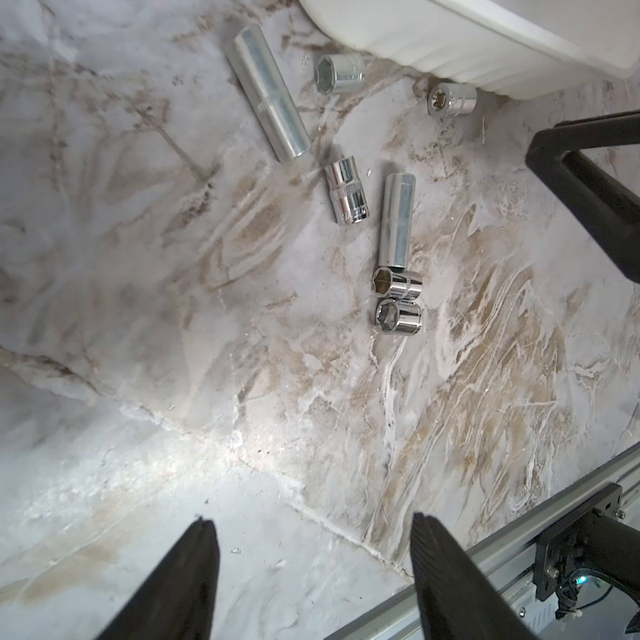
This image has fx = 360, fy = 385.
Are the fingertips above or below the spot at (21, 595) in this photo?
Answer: Above.
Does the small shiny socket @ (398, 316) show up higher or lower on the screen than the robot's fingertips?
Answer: Higher.
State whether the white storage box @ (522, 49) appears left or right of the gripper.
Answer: right
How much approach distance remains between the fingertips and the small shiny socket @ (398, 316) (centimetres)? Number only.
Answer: 12.1
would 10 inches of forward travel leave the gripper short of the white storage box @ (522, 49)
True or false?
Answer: False.
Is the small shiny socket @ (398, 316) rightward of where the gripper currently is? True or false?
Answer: True.
